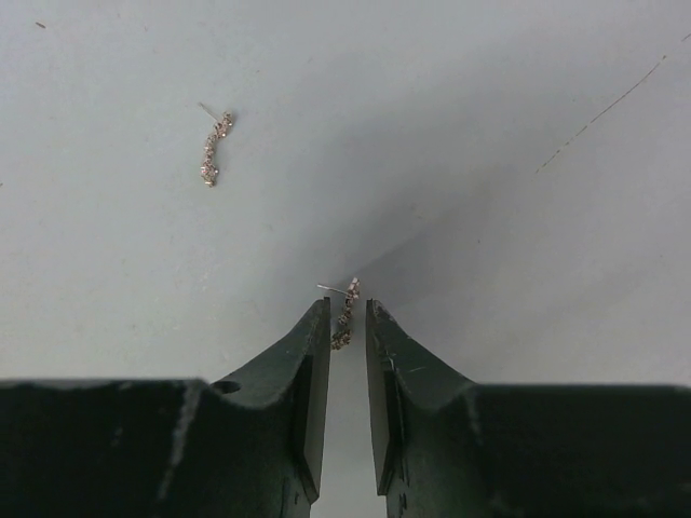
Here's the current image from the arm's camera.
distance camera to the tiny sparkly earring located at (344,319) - 0.155 m
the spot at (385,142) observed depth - 0.153 m
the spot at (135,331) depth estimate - 0.150 m
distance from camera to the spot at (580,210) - 0.160 m
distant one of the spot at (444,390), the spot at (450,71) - The spot at (450,71)
